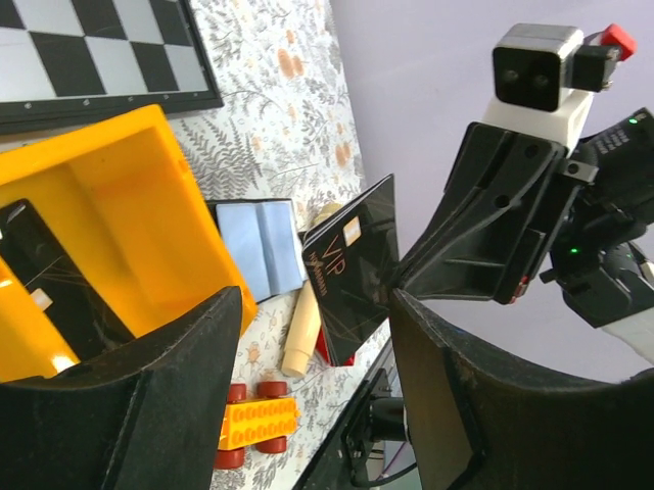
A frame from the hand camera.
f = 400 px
Give the depth of pixel (535, 39) relative to the camera.
0.221 m.
What's the camera depth reading for pixel (166, 166)?
0.219 m.
How much distance separates the camera from pixel (185, 381)?
0.087 m.
Does pixel (405, 249) lie farther from the camera than pixel (185, 403)? True or false?
True.
Find the depth of pixel (637, 361).
0.699 m.
Estimate the camera's range to pixel (328, 437).
0.495 m.
